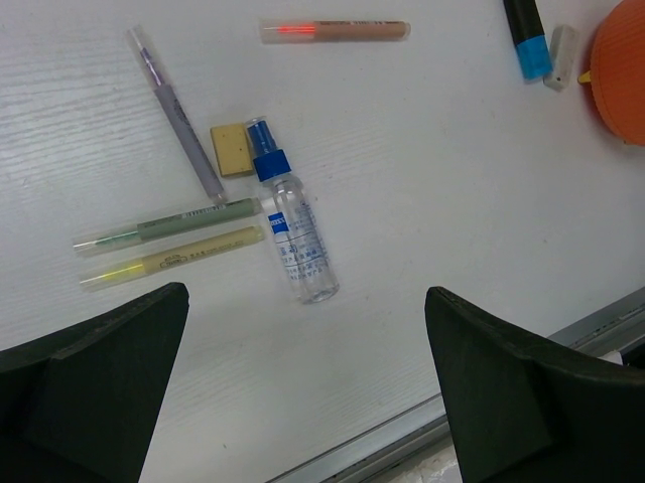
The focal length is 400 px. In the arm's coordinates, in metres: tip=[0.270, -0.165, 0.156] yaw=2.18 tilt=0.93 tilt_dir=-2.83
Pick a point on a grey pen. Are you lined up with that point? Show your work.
Grey pen: pixel (164, 93)
Spot straight below the gripper: (239, 268)
Offset right in the image ≈ -0.050 m
Offset up in the image ≈ 0.114 m
Image right, in the arm's axes = (cos(yaw), sin(yaw)) = (cos(2.18), sin(2.18)) = (-0.572, 0.820)
Image up, in the arm's axes = (-sin(yaw), cos(yaw)) = (-0.820, -0.572)
Move = offset right × image right + offset up × image up = -0.050 × (-0.572, 0.820) + 0.114 × (-0.820, -0.572) = (-0.065, -0.106) m
New position = tip + move = (0.270, -0.165) + (-0.065, -0.106) = (0.205, -0.271) m
Length of the move = √((-0.065)² + (-0.106)²) = 0.124 m
Lined up (within 0.02 m)? 0.124 ≥ 0.02, so no
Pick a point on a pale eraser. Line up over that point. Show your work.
Pale eraser: pixel (229, 138)
Spot straight below the gripper: (239, 268)
Offset right in the image ≈ -0.009 m
Offset up in the image ≈ 0.088 m
Image right, in the arm's axes = (cos(yaw), sin(yaw)) = (cos(2.18), sin(2.18)) = (-0.572, 0.820)
Image up, in the arm's axes = (-sin(yaw), cos(yaw)) = (-0.820, -0.572)
Move = offset right × image right + offset up × image up = -0.009 × (-0.572, 0.820) + 0.088 × (-0.820, -0.572) = (-0.067, -0.058) m
New position = tip + move = (0.270, -0.165) + (-0.067, -0.058) = (0.203, -0.223) m
Length of the move = √((-0.067)² + (-0.058)²) = 0.089 m
Lined up to begin with (within 0.02 m)? 0.089 ≥ 0.02, so no
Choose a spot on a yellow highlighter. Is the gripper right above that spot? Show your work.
Yellow highlighter: pixel (135, 269)
Spot straight below the gripper: (239, 268)
Offset right in the image ≈ -0.068 m
Offset up in the image ≈ 0.001 m
Image right, in the arm's axes = (cos(yaw), sin(yaw)) = (cos(2.18), sin(2.18)) = (-0.572, 0.820)
Image up, in the arm's axes = (-sin(yaw), cos(yaw)) = (-0.820, -0.572)
Move = offset right × image right + offset up × image up = -0.068 × (-0.572, 0.820) + 0.001 × (-0.820, -0.572) = (0.038, -0.056) m
New position = tip + move = (0.270, -0.165) + (0.038, -0.056) = (0.308, -0.221) m
Length of the move = √(0.038² + (-0.056)²) = 0.068 m
Lined up (within 0.02 m)? 0.068 ≥ 0.02, so no
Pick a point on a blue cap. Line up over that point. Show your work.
Blue cap: pixel (534, 55)
Spot straight below the gripper: (239, 268)
Offset right in the image ≈ 0.250 m
Offset up in the image ≈ 0.183 m
Image right, in the arm's axes = (cos(yaw), sin(yaw)) = (cos(2.18), sin(2.18)) = (-0.572, 0.820)
Image up, in the arm's axes = (-sin(yaw), cos(yaw)) = (-0.820, -0.572)
Move = offset right × image right + offset up × image up = 0.250 × (-0.572, 0.820) + 0.183 × (-0.820, -0.572) = (-0.293, 0.100) m
New position = tip + move = (0.270, -0.165) + (-0.293, 0.100) = (-0.023, -0.065) m
Length of the move = √((-0.293)² + 0.100²) = 0.310 m
Lined up to begin with (within 0.02 m)? 0.310 ≥ 0.02, so no
